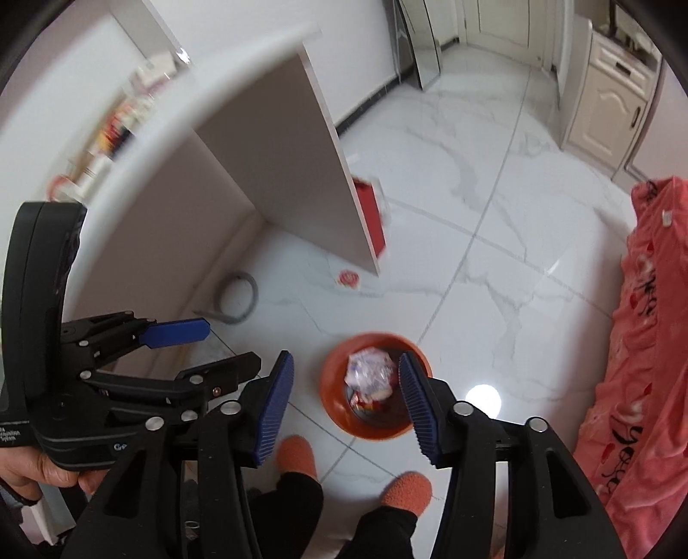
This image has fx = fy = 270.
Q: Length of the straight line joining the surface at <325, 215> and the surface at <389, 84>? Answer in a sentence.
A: The straight-line distance between the surface at <325, 215> and the surface at <389, 84> is 126.3 centimetres.
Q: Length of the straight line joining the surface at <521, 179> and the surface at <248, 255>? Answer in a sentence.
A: The straight-line distance between the surface at <521, 179> and the surface at <248, 255> is 118.9 centimetres.
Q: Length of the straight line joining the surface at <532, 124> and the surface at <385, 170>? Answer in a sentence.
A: The straight-line distance between the surface at <532, 124> and the surface at <385, 170> is 95.4 centimetres.
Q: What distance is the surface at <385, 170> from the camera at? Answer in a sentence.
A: The surface at <385, 170> sits 102.0 centimetres from the camera.
